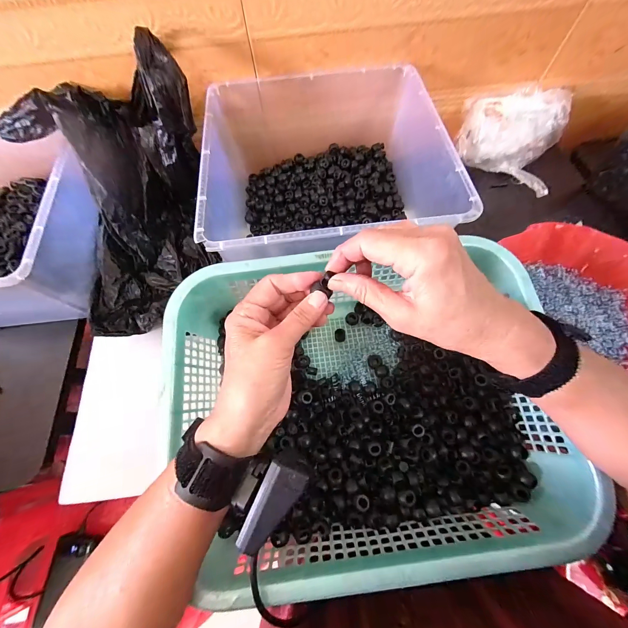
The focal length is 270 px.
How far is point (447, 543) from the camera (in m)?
0.24
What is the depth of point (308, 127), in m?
0.33
